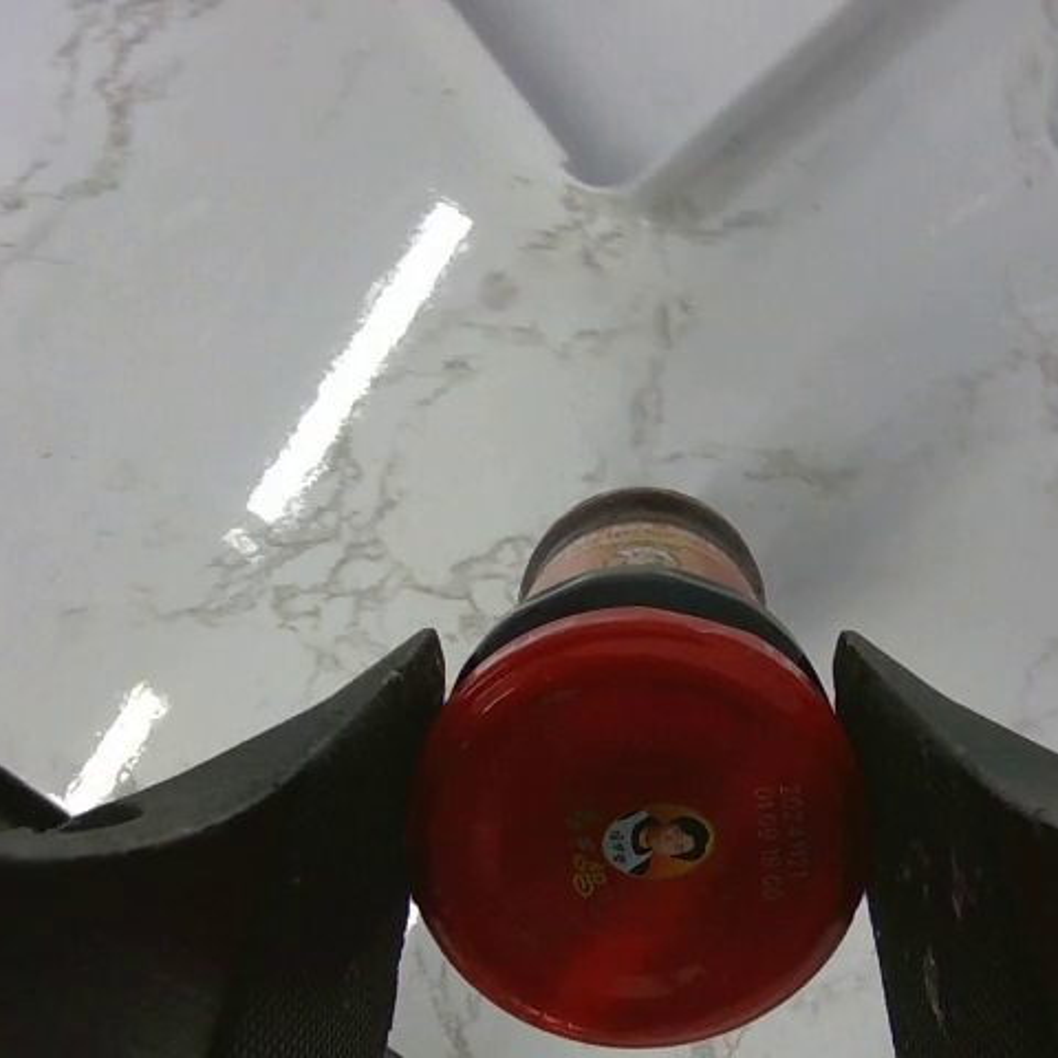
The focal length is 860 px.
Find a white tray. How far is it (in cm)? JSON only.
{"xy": [640, 87], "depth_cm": 28.1}
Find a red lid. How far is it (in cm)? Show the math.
Location: (640, 860)
Edge pixels: (411, 827), (862, 827)
Size in the image = 862 - 411 = 451 px
Actual size: about 6.1 cm
Distance = focal length * actual size / size in the image = 860 * 6.1 / 451 = 11.6 cm
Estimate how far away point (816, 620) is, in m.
0.31
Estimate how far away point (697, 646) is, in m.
0.12
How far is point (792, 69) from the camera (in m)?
0.28
